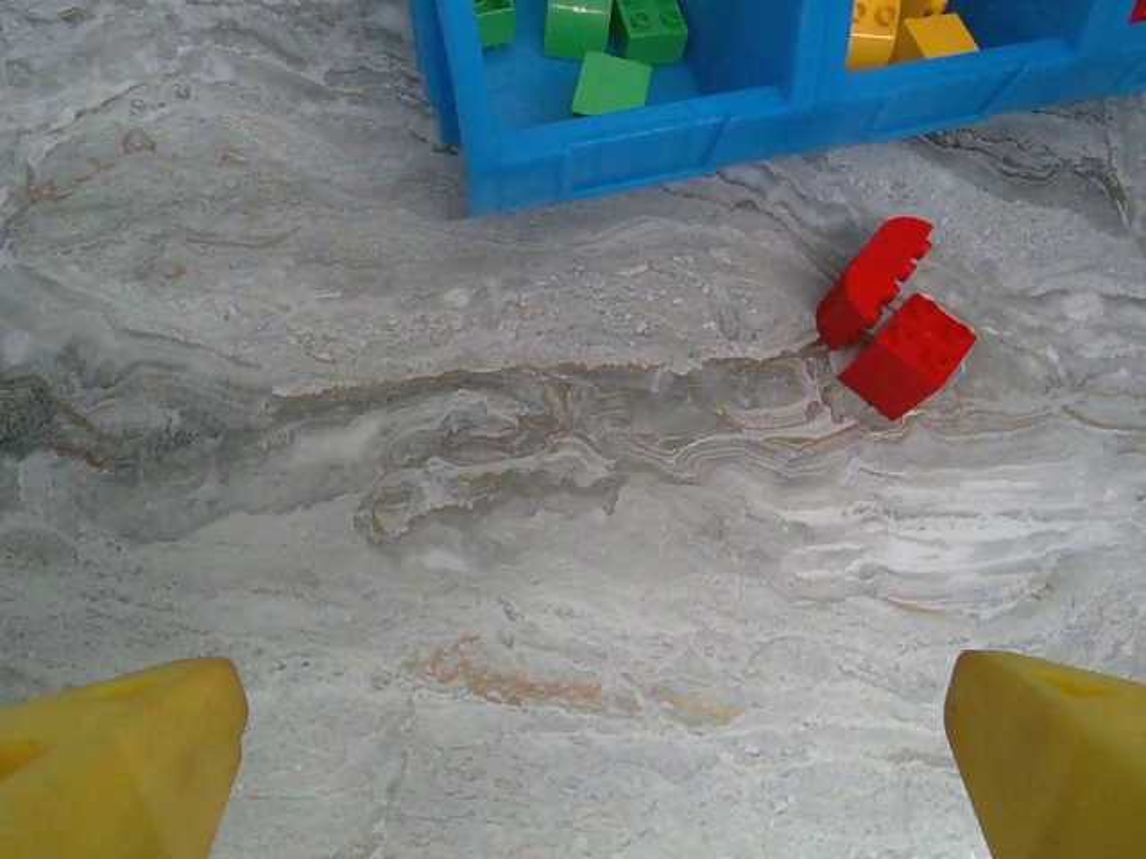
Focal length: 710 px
How long is it, the red lego near (889, 258)? Use mm. 68 millimetres
I'm curious how wide the red lego near (889, 258) is. Use mm. 24 millimetres
Distance from the studded green brick near (591, 34) to the red lego near (889, 258)? Use mm. 182 millimetres
